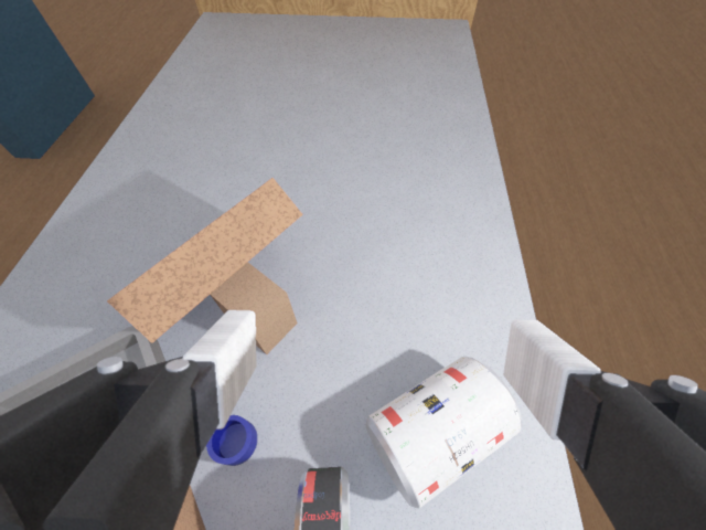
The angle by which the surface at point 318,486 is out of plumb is 45°.
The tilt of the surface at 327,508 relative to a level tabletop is 25°.
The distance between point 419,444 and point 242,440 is 16.8 cm.
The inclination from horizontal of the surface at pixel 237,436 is 0°.
